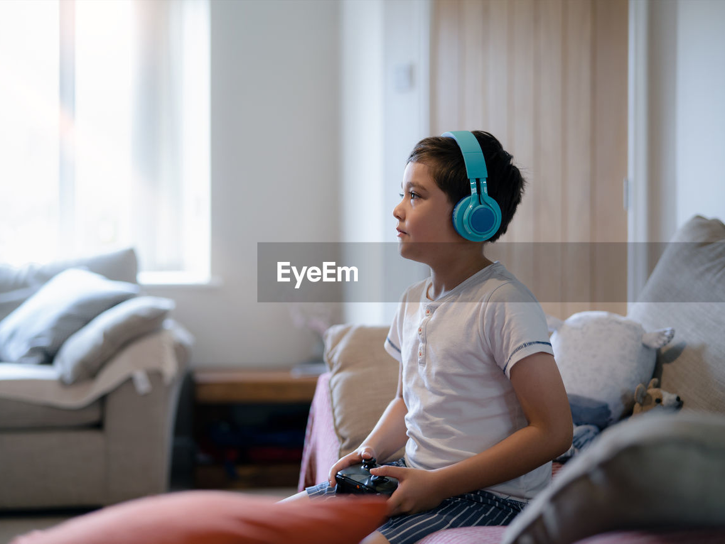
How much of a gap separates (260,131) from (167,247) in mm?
845

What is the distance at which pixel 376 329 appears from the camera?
165 cm

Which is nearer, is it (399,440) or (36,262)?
(399,440)

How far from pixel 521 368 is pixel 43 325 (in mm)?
2295

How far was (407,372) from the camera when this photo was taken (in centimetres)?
105

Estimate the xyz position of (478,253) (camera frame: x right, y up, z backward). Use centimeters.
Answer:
(20, 3, -106)

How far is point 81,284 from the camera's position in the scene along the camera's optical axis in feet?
9.07

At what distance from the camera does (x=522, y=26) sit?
237 cm

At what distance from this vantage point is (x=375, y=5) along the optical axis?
272cm

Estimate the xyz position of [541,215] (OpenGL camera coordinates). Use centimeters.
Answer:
(69, 22, -238)

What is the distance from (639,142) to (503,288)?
165 centimetres

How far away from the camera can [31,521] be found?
2.28m

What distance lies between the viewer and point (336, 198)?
3.51m

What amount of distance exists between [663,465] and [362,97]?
2724 millimetres

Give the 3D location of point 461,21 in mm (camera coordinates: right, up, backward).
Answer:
(380, 958, -2392)

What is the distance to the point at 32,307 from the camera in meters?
2.72

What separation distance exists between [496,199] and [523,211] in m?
1.41

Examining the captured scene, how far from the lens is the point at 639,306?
1.50 m

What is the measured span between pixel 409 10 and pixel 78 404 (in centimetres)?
194

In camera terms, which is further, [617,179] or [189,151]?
[189,151]

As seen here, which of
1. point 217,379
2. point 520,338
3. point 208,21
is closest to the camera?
point 520,338

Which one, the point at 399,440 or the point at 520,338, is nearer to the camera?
the point at 520,338

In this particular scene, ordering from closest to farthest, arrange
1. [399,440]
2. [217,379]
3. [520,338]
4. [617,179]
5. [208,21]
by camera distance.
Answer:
[520,338]
[399,440]
[617,179]
[217,379]
[208,21]
